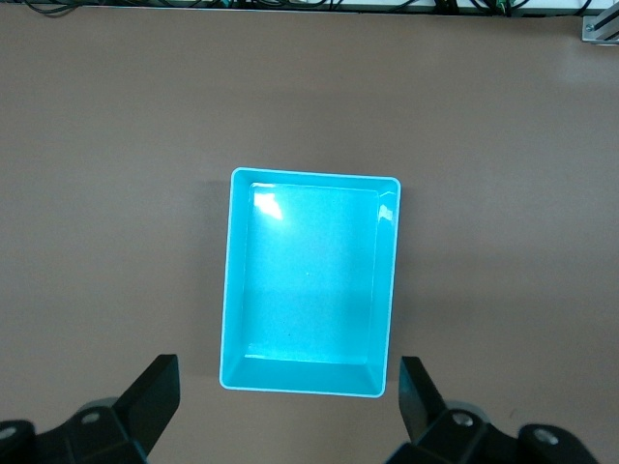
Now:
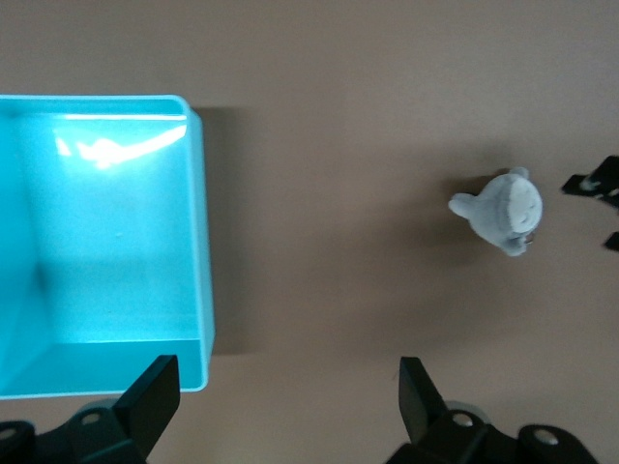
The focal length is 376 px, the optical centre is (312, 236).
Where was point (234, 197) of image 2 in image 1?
[395, 251]
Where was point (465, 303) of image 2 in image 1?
[571, 349]
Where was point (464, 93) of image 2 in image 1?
[567, 185]
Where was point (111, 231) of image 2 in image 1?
[302, 270]
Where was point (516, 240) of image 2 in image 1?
out of view
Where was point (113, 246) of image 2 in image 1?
[301, 281]
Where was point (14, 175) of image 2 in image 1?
[244, 224]
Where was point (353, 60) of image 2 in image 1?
[488, 159]
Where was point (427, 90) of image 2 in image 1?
[540, 182]
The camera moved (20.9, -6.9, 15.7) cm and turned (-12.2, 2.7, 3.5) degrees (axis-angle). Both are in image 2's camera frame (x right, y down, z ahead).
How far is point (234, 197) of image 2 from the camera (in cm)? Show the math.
In image 1: (395, 251)
Lens distortion: small
With the camera's turn undone = (395, 251) rotated by (12.2, -2.7, -3.5) degrees = (376, 166)
Parallax in x = 376 - 234 = 142 px
Pixels from centre = 376 - 312 = 64 px
Depth = (focal length * move right - pixels from centre * move ahead) / parallax = (376 * 20.9 - 64 * 15.7) / 142 = (7858.4 - 1004.8) / 142 = 6853.6 / 142 = 48.3 cm
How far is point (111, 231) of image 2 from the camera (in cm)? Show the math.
In image 1: (302, 270)
Lens distortion: small
With the camera's turn undone = (302, 270) rotated by (12.2, -2.7, -3.5) degrees = (284, 191)
Parallax in x = 284 - 111 = 173 px
Pixels from centre = 284 - 312 = -28 px
Depth = (focal length * move right - pixels from centre * move ahead) / parallax = (376 * 20.9 - (-28) * 15.7) / 173 = (7858.4 - (-439.6)) / 173 = 8298 / 173 = 48.0 cm
